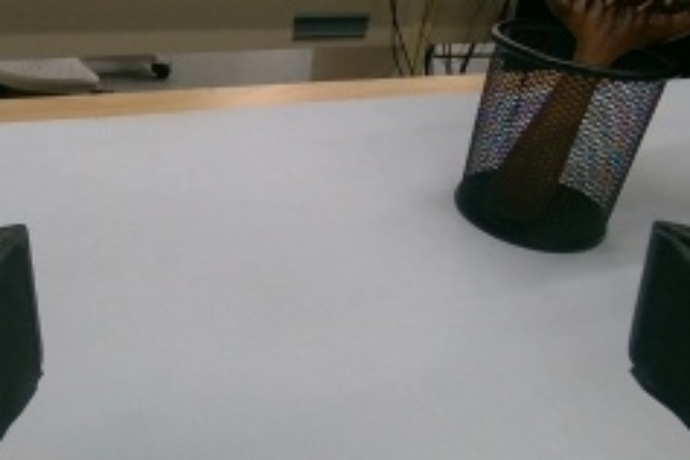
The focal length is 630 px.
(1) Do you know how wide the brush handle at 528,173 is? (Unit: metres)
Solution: 0.023 metres
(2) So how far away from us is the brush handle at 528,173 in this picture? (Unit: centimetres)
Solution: 31.5 centimetres
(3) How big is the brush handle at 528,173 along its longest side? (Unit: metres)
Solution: 0.077 metres
